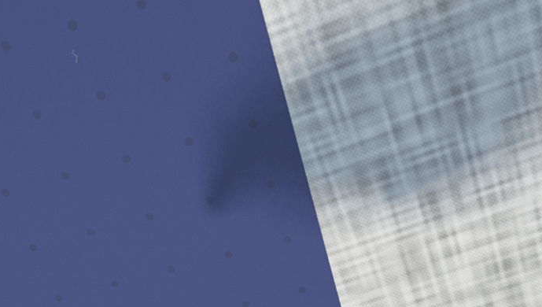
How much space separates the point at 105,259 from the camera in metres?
0.178

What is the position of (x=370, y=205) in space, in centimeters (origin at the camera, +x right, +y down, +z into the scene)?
(4.2, 2.2, 17.4)

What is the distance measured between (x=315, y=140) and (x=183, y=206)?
0.202ft

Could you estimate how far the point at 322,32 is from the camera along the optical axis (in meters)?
0.153

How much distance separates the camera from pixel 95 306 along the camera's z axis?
18.5cm

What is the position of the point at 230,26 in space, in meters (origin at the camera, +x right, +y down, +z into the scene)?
(-0.015, -0.047, 0.151)

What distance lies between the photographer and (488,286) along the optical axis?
18.7 centimetres

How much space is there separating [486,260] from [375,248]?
5.1cm

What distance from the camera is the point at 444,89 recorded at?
0.161 m

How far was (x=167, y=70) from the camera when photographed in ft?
0.510

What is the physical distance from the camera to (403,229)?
17.8 cm

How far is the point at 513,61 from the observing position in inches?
6.22

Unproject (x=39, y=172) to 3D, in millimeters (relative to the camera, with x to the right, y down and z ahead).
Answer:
(-94, 8, 166)

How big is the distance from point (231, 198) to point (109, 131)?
5.6 centimetres

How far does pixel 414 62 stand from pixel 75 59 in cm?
12.9

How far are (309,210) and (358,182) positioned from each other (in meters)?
0.024

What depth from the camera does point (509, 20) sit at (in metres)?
0.154
